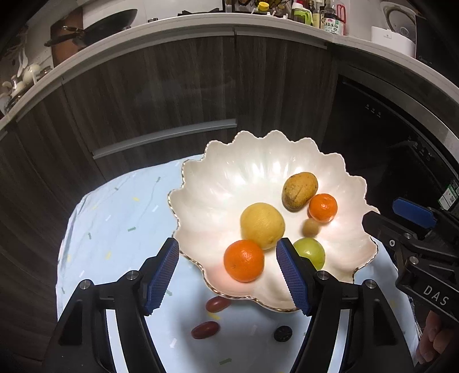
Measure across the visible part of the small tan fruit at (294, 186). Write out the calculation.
Physical span ≈ 4.7 cm
Endpoints: (286, 179), (309, 199)
Apparent span = sqrt((309 - 286)^2 + (199 - 179)^2) = 30 px
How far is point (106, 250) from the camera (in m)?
0.23
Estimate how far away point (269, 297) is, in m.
0.15
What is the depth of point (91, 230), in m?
0.24
